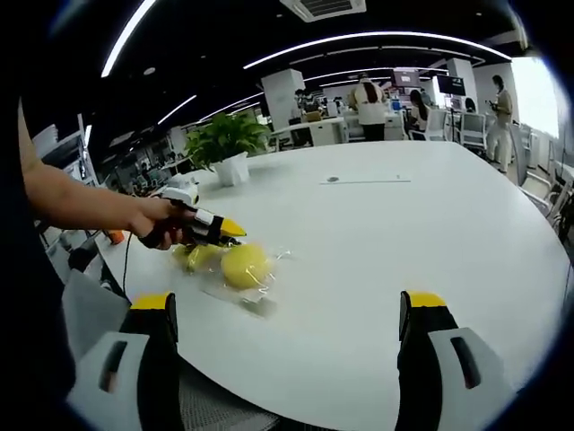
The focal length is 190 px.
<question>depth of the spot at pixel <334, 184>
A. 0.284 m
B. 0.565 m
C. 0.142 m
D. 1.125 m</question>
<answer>B</answer>
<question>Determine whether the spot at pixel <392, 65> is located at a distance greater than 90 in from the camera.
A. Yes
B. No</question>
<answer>A</answer>
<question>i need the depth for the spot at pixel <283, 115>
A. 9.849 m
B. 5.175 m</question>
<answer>B</answer>
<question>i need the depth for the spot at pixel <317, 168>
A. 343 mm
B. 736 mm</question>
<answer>B</answer>
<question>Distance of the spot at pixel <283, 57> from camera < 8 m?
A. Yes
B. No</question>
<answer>A</answer>
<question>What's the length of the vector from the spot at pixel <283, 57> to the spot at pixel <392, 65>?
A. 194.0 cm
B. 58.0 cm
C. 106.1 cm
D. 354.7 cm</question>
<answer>D</answer>
